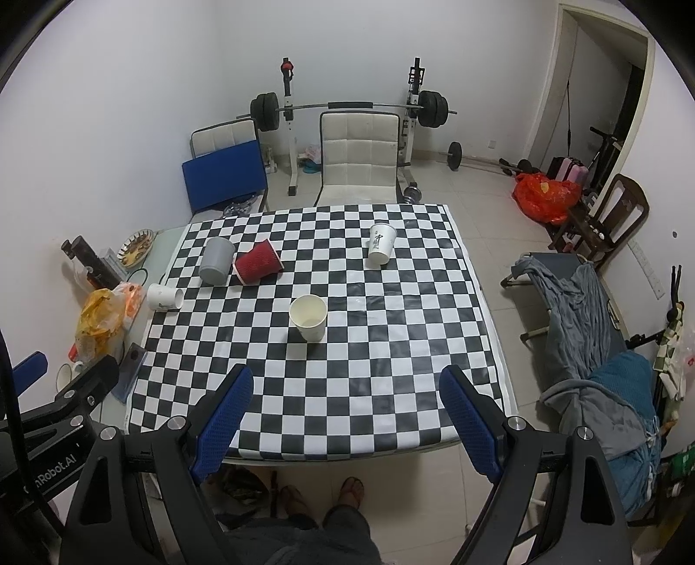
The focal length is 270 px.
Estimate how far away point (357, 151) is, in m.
1.277
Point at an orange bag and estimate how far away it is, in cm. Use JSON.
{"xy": [544, 199], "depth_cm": 172.1}
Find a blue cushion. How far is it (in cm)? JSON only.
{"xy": [228, 173], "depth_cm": 128.9}
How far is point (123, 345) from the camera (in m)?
0.564
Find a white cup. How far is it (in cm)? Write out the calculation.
Position in the image: (307, 310)
Opposite edges: (289, 318), (326, 318)
Size in pixels = 326 − 289 = 37 px
Physical size ≈ 7.7 cm
Distance from the camera = focal length × physical size / size in pixels = 270 × 7.7 / 37 = 56.2 cm
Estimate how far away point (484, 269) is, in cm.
163.7
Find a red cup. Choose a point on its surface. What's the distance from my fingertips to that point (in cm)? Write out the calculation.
Where the fingertips would meet: pixel (347, 369), depth ≈ 12.9 cm
Red cup: pixel (261, 261), depth ≈ 63.0 cm
Ahead = object depth − fingertip depth = 63.0 − 12.9 = 50.1 cm
Right of the fingertips ≈ -20.6 cm
Down from the fingertips ≈ -11.8 cm
Total distance = √(ahead² + right² + down²) = √(50.1² + (-20.6)² + (-11.8)²) = 55.4 cm
